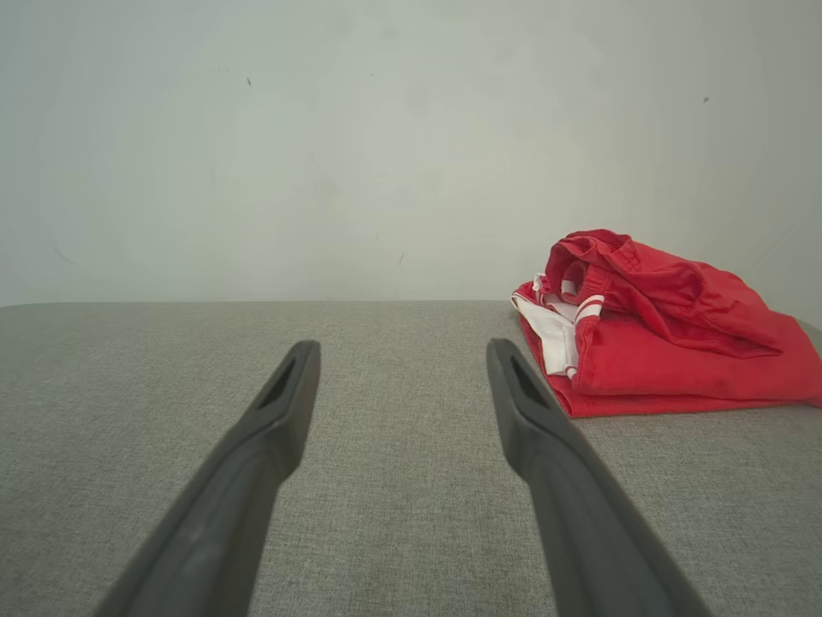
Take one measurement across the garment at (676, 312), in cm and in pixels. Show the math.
Actual size: about 9.6 cm
Edge pixels: (675, 255), (678, 412)
Size in the image = sqrt((678 - 675)^2 + (412 - 255)^2) = 157 px
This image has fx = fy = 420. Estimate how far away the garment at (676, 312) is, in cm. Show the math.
Depth = focal length * actual size / size in the image = 420 * 9.6 / 157 = 25.7 cm
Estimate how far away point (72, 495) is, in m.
0.183
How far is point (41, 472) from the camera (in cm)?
19.3
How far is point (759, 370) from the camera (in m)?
0.248
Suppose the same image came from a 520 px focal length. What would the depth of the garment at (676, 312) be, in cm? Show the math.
Depth = focal length * actual size / size in the image = 520 * 9.6 / 157 = 31.8 cm
